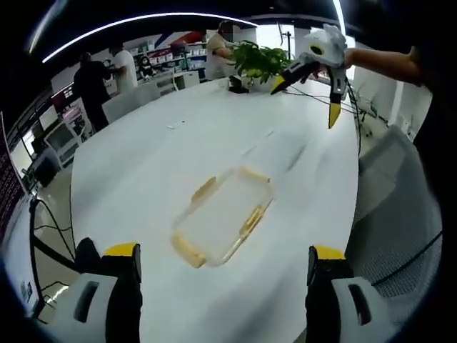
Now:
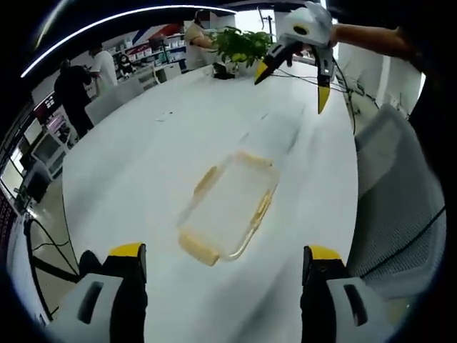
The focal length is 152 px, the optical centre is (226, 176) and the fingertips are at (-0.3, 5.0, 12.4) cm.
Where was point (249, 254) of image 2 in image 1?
[236, 261]
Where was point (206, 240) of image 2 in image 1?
[195, 244]
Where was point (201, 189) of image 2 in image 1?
[198, 197]
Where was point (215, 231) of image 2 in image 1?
[206, 237]
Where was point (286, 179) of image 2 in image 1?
[282, 195]
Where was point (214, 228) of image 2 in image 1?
[205, 234]
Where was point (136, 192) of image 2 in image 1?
[139, 193]
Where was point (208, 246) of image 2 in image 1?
[196, 249]
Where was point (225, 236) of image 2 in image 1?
[214, 243]
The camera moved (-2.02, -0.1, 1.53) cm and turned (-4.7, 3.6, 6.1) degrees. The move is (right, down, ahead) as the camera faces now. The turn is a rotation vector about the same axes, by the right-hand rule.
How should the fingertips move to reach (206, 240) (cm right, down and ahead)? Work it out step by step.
Match in image 1: (195, 244)
Lens distortion: small
With the camera's turn undone = (195, 244) rotated by (4.7, -3.6, -6.1) degrees = (193, 234)
Disparity in x = 193 - 206 = -13 px
Pixels from centre = 193 - 226 = -33 px
Depth = (focal length * move right - pixels from centre * move ahead) / disparity = (152 * (-2.02) - (-33) * 1.53) / (-13) = (-307.04 - (-50.49)) / (-13) = -256.55 / (-13) = 19.7 cm
Right of the camera: about -2.8 cm
Down from the camera: about 8.9 cm
From the fingertips = (right, down, depth) - fingertips = (-2.8, 8.9, 19.7) - (-0.3, 5.0, 12.4) = (-2.5, 3.9, 7.3) cm
Between the fingers? no
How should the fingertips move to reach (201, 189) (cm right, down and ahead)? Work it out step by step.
Match in image 1: (198, 197)
Lens distortion: small
With the camera's turn undone = (198, 197) rotated by (4.7, -3.6, -6.1) degrees = (190, 188)
Disparity in x = 190 - 201 = -11 px
Pixels from centre = 190 - 226 = -36 px
Depth = (focal length * move right - pixels from centre * move ahead) / disparity = (152 * (-2.02) - (-36) * 1.53) / (-11) = (-307.04 - (-55.08)) / (-11) = -251.96 / (-11) = 22.9 cm
Right of the camera = (x - centre x) * depth / focal length = (201 - 226) * 22.9 / 152 = -3.8 cm
Down from the camera = (y - centre y) * depth / focal length = (189 - 176) * 22.9 / 152 = 2.0 cm
From the fingertips = (right, down, depth) - fingertips = (-3.8, 2.0, 22.9) - (-0.3, 5.0, 12.4) = (-3.5, -3.0, 10.5) cm
Between the fingers? no
